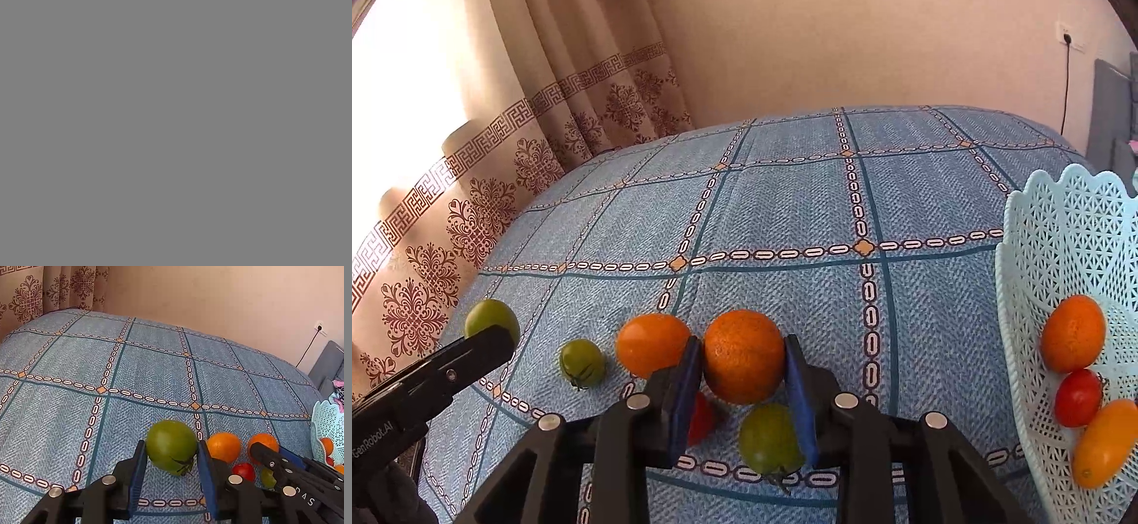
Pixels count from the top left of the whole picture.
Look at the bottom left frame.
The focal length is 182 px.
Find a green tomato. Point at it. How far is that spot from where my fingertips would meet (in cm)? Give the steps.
Where the fingertips would meet: at (170, 448), depth ≈ 13.1 cm
Green tomato: at (170, 446), depth ≈ 10.8 cm
Ahead = object depth − fingertip depth = 10.8 − 13.1 = -2.3 cm
Right of the fingertips ≈ 0.1 cm
Down from the fingertips ≈ -0.7 cm
Total distance = √(ahead² + right² + down²) = √((-2.3)² + 0.1² + (-0.7)²) = 2.4 cm
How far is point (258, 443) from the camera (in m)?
0.184
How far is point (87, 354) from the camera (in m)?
0.263
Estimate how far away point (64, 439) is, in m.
0.163
